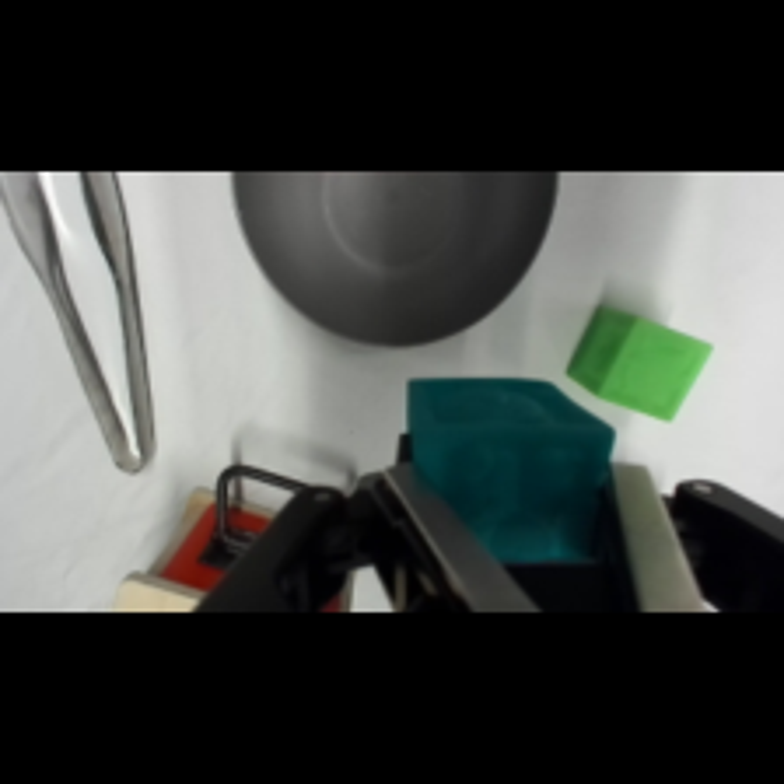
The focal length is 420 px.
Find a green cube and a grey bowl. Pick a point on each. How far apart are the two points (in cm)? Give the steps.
Green cube: at (628, 362), depth: about 27.4 cm
Grey bowl: at (369, 257), depth: about 29.3 cm
Difference in the image plane: about 18.4 cm
Depth difference = 29.3 - 27.4 = 1.9 cm
Distance = sqrt(difference in the image plane^2 + depth difference^2) = sqrt(18.4^2 + 1.9^2) = 18.5 cm
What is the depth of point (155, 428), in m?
0.335
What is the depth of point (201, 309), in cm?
30.7
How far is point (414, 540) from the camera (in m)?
0.089
